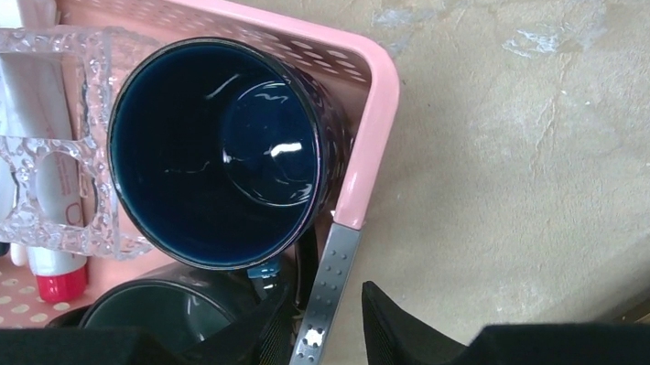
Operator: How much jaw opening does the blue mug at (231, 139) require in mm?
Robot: roughly 90 mm
